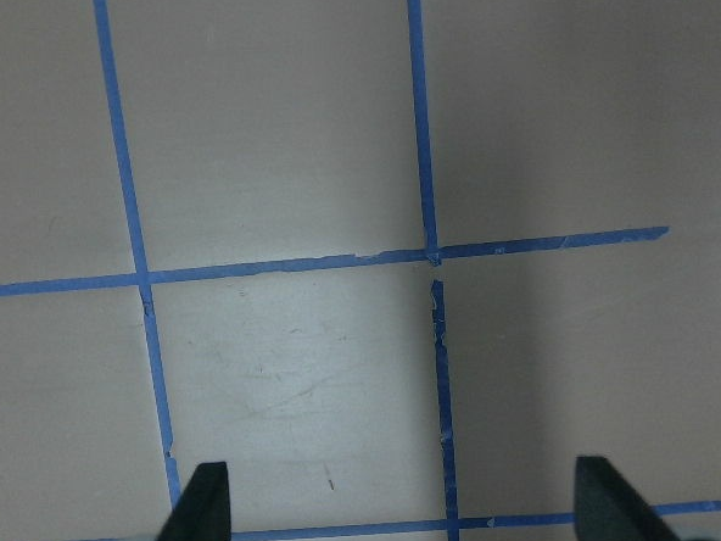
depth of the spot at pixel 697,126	436 millimeters
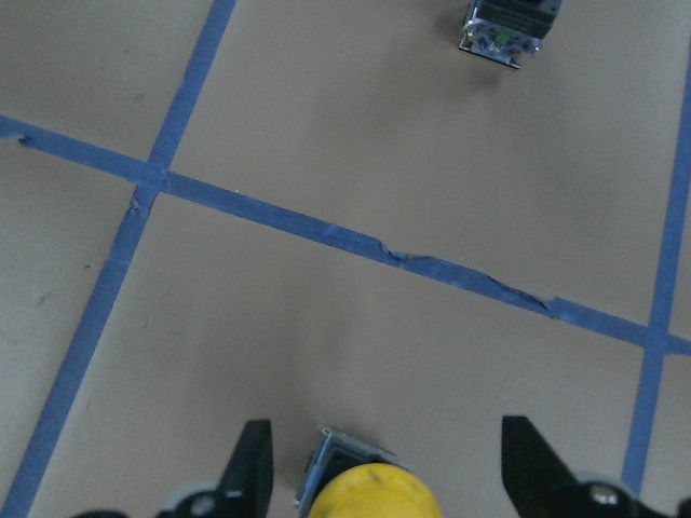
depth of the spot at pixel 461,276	225 millimeters
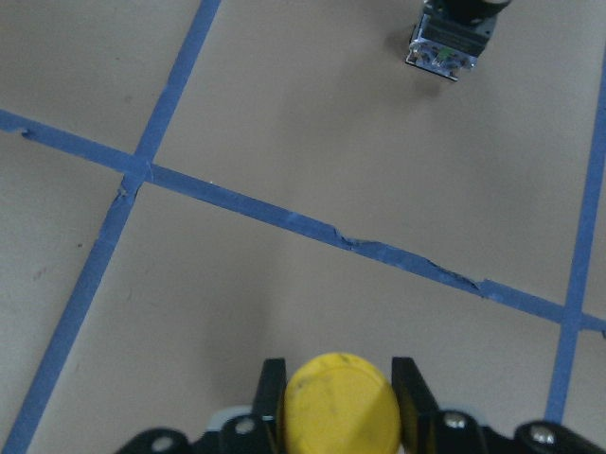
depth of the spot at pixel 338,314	219 millimeters
